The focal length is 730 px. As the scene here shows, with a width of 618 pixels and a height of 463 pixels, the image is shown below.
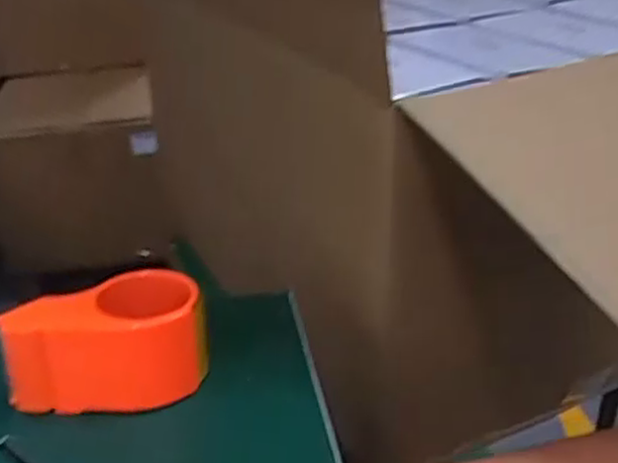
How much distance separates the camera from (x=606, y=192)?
22.60 inches

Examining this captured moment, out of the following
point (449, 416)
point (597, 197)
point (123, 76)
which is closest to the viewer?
point (597, 197)

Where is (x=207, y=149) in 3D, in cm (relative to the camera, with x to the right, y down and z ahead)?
(-18.6, -15.0, 132.9)

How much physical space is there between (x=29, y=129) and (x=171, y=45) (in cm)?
116.3

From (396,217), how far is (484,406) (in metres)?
0.246

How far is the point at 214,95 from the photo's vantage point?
1.144 m

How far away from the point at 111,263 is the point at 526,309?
1.660 metres

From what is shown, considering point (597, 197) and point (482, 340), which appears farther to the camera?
point (482, 340)

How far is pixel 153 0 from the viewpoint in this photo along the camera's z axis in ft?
3.206

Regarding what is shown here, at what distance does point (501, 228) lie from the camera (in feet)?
2.037

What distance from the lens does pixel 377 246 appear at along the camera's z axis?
613 millimetres

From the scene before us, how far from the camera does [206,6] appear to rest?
866 millimetres

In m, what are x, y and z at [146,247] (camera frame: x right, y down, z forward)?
(-0.466, 0.047, 2.055)

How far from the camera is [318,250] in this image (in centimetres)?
61.2

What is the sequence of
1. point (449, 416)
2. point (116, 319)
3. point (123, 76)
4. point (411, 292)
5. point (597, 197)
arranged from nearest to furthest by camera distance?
point (116, 319) → point (597, 197) → point (411, 292) → point (449, 416) → point (123, 76)

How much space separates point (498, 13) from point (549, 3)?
0.205 feet

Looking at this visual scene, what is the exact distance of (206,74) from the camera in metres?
1.074

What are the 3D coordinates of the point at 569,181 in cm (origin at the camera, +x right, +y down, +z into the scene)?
(19.2, -3.7, 56.2)

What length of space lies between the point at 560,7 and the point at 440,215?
0.311 m

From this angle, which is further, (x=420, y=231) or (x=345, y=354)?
(x=345, y=354)

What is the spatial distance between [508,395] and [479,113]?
321 millimetres

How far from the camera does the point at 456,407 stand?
71.8 centimetres

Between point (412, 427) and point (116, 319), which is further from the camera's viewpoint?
point (412, 427)
